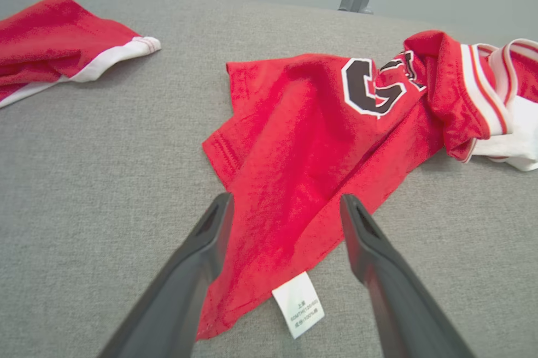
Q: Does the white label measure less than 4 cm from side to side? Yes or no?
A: Yes.
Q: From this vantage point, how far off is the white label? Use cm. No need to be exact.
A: Approximately 17 cm.
